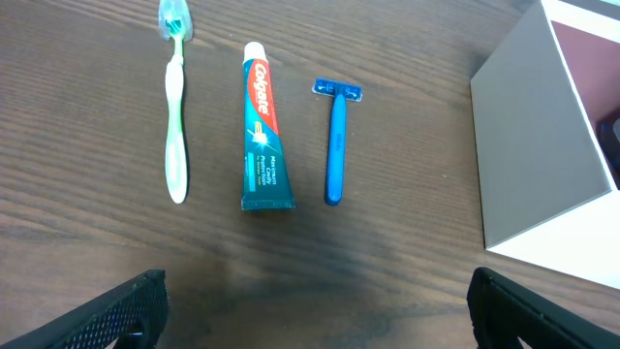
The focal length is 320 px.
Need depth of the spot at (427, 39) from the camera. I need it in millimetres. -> 351
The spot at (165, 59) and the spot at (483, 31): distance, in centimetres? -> 36.7
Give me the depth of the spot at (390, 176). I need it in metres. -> 0.242
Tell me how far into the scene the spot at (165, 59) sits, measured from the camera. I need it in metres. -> 0.255
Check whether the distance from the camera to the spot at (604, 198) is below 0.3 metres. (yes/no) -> yes
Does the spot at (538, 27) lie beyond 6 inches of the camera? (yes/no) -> yes
